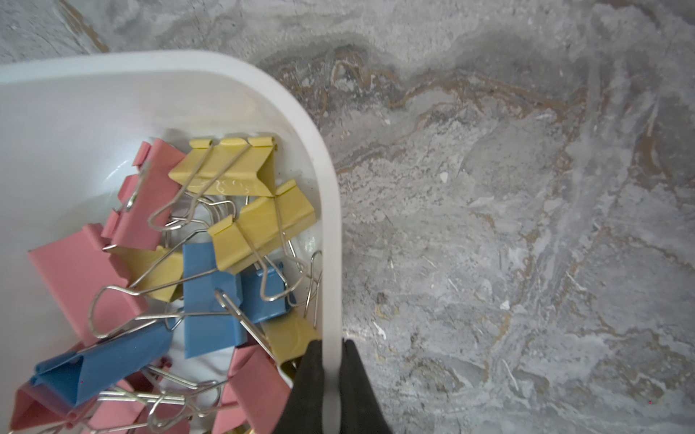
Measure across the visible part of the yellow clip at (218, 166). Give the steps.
Actual size ≈ 5.3 cm
Endpoints: (175, 166), (273, 166)
Apparent size = 273 - 175 = 98 px
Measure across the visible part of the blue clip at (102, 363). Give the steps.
Actual size ≈ 2.0 cm
Endpoints: (95, 344), (112, 385)
Apparent size = √((112 - 95)² + (385 - 344)²) = 44 px
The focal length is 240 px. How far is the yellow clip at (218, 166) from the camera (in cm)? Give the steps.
Depth = focal length · actual size / apparent size = 240 · 5.3 / 98 = 13.0 cm
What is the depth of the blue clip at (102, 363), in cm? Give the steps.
Depth = focal length · actual size / apparent size = 240 · 2.0 / 44 = 10.9 cm
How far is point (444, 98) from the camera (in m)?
0.15
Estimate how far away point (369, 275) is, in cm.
15.5
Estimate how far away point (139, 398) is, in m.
0.13
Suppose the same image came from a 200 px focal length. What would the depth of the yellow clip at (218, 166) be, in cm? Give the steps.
Depth = focal length · actual size / apparent size = 200 · 5.3 / 98 = 10.8 cm
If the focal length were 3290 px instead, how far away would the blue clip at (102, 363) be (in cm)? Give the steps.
Depth = focal length · actual size / apparent size = 3290 · 2.0 / 44 = 149.5 cm
